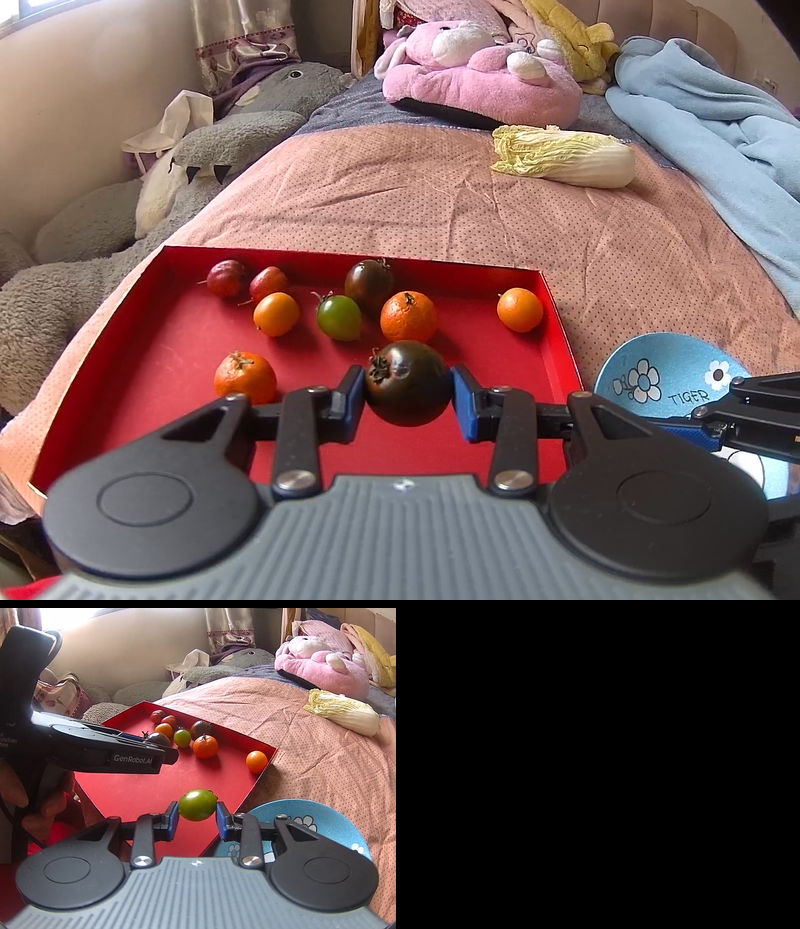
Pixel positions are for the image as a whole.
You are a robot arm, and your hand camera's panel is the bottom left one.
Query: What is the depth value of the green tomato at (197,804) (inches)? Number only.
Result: 5.1
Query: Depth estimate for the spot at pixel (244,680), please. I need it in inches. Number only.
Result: 21.3
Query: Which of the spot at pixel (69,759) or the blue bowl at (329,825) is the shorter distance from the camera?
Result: spot at pixel (69,759)
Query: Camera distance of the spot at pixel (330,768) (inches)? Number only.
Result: 10.3
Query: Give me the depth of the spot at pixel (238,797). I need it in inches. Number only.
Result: 9.8
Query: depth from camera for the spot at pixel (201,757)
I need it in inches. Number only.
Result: 11.8
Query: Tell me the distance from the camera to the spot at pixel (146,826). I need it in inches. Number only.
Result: 3.2
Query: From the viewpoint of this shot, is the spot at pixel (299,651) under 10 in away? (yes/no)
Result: No
